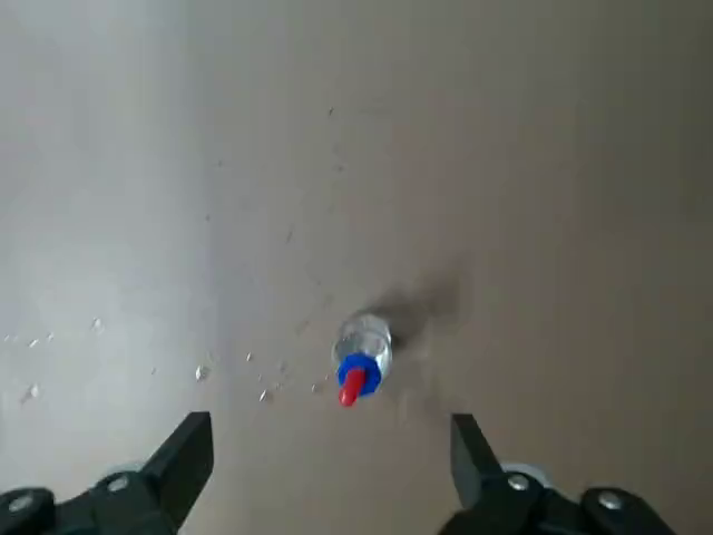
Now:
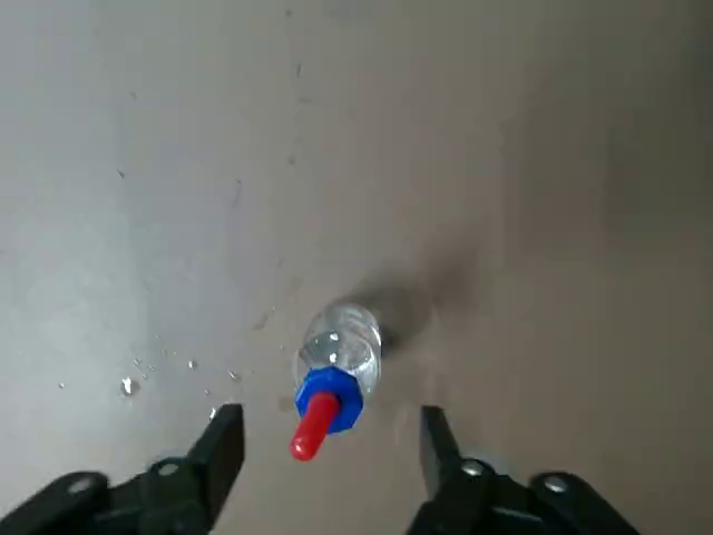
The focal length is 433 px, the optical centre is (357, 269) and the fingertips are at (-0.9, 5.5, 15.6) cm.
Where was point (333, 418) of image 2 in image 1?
[362, 385]
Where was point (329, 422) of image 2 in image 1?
[360, 387]
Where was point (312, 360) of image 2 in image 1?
[343, 352]
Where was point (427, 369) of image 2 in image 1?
[424, 363]
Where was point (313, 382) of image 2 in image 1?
[349, 361]
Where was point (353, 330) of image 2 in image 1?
[373, 331]
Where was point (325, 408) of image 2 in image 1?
[358, 376]
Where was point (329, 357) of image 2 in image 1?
[357, 348]
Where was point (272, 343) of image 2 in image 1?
[310, 342]
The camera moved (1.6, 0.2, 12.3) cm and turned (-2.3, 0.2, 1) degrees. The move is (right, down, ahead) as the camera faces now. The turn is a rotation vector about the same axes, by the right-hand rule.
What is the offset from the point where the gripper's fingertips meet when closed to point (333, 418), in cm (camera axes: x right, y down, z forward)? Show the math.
In image 1: (362, 385)
Lens distortion: small
With the camera's turn undone = (362, 385) rotated by (2.3, -0.2, -1) degrees = (362, 366)
Shift in y = 366 − 418 = -52 px
Pixels from centre = 366 − 269 = 97 px
Depth = (focal length × move down − pixels from centre × move ahead) / shift = (433 × 0.2 − 97 × 12.3) / (-52) = (86.6 − 1193.1) / (-52) = -1106.5 / (-52) = 21.3 cm
Right of the camera = (x − centre x) × depth / focal length = (333 − 357) × 21.3 / 433 = -1.2 cm
Down from the camera = (y − centre y) × depth / focal length = (418 − 269) × 21.3 / 433 = 7.3 cm
Offset = (right, down, depth) − fingertips = (-1.2, 7.3, 21.3) − (-0.9, 5.5, 15.6) = (-0.3, 1.8, 5.7) cm
Would closing now pinch that exact spot? no
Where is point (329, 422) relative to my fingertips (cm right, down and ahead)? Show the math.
In image 1: (360, 387)
Lens distortion: small
With the camera's turn undone = (360, 387) rotated by (2.3, -0.2, -1) degrees = (360, 368)
Shift in y = 368 − 422 = -54 px
Pixels from centre = 368 − 269 = 99 px
Depth = (focal length × move down − pixels from centre × move ahead) / shift = (433 × 0.2 − 99 × 12.3) / (-54) = (86.6 − 1217.7) / (-54) = -1131.1 / (-54) = 20.9 cm
Right of the camera = (x − centre x) × depth / focal length = (329 − 357) × 20.9 / 433 = -1.4 cm
Down from the camera = (y − centre y) × depth / focal length = (422 − 269) × 20.9 / 433 = 7.4 cm
Offset = (right, down, depth) − fingertips = (-1.4, 7.4, 20.9) − (-0.9, 5.5, 15.6) = (-0.5, 1.9, 5.3) cm
Would closing now pinch that exact spot? no
